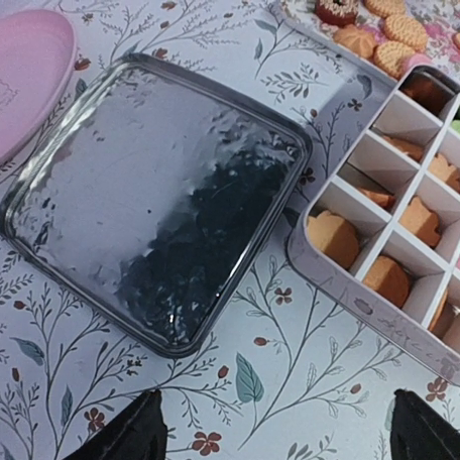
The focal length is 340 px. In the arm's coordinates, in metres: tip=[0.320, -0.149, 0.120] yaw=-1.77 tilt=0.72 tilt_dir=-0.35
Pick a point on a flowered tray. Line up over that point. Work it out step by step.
Flowered tray: at (449, 60)
Where the gripper would land: (255, 369)
Offset right in the picture ≈ 0.197 m
Offset up in the picture ≈ 0.284 m
Picture right, in the arm's axes = (cos(yaw), sin(yaw)) = (cos(-1.77), sin(-1.77)) = (-0.198, -0.980)
Picture up, in the arm's axes = (-sin(yaw), cos(yaw)) = (0.980, -0.198)
Move = offset right × picture right + offset up × picture up = 0.197 × (-0.198, -0.980) + 0.284 × (0.980, -0.198) = (0.239, -0.249) m
New position = tip + move = (0.320, -0.149) + (0.239, -0.249) = (0.559, -0.398) m
Length of the move = √(0.239² + (-0.249)²) = 0.345 m
Lined up before the move (within 0.02 m)? 0.345 ≥ 0.02, so no
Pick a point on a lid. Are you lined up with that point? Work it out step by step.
Lid: at (146, 204)
Where the gripper would land: (255, 369)
Offset right in the picture ≈ -0.076 m
Offset up in the picture ≈ 0.106 m
Picture right, in the arm's axes = (cos(yaw), sin(yaw)) = (cos(-1.77), sin(-1.77)) = (-0.198, -0.980)
Picture up, in the arm's axes = (-sin(yaw), cos(yaw)) = (0.980, -0.198)
Move = offset right × picture right + offset up × picture up = -0.076 × (-0.198, -0.980) + 0.106 × (0.980, -0.198) = (0.119, 0.053) m
New position = tip + move = (0.320, -0.149) + (0.119, 0.053) = (0.439, -0.096) m
Length of the move = √(0.119² + 0.053²) = 0.130 m
Lined up (within 0.02 m)? 0.130 ≥ 0.02, so no
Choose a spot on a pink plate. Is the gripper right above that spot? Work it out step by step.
Pink plate: at (14, 66)
Where the gripper would land: (255, 369)
Offset right in the picture ≈ -0.244 m
Offset up in the picture ≈ 0.250 m
Picture right, in the arm's axes = (cos(yaw), sin(yaw)) = (cos(-1.77), sin(-1.77)) = (-0.198, -0.980)
Picture up, in the arm's axes = (-sin(yaw), cos(yaw)) = (0.980, -0.198)
Move = offset right × picture right + offset up × picture up = -0.244 × (-0.198, -0.980) + 0.250 × (0.980, -0.198) = (0.293, 0.190) m
New position = tip + move = (0.320, -0.149) + (0.293, 0.190) = (0.613, 0.041) m
Length of the move = √(0.293² + 0.190²) = 0.349 m
Lined up (within 0.02 m)? 0.349 ≥ 0.02, so no
